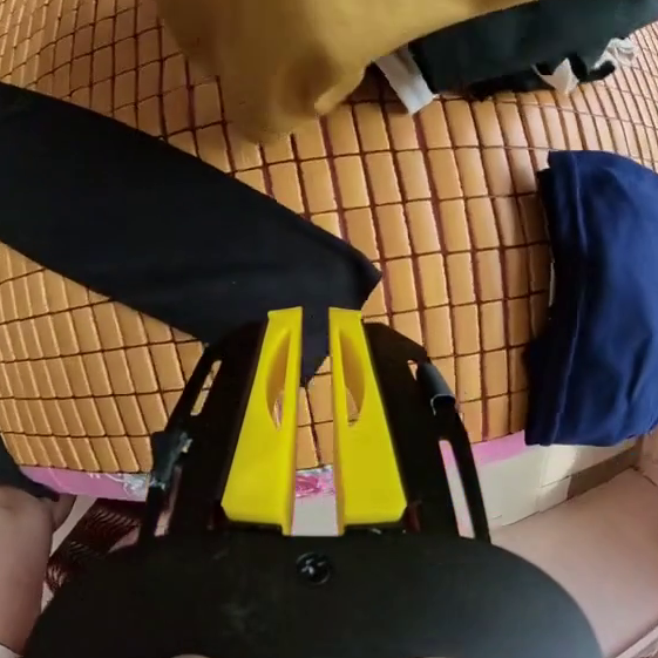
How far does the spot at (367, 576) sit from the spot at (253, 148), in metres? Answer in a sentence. As the crow flies, the spot at (253, 148) to the spot at (367, 576) is 0.261 m.
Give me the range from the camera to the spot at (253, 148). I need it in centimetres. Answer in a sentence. The z-distance from the camera to the spot at (253, 148) is 22.5 cm.
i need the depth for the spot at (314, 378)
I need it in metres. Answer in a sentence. The spot at (314, 378) sits 0.267 m from the camera.
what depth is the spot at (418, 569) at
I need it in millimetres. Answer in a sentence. The distance from the camera to the spot at (418, 569) is 46 mm.
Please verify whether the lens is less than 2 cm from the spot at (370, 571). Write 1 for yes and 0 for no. 0
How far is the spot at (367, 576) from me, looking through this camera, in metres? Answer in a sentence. The range from the camera to the spot at (367, 576) is 0.045 m.
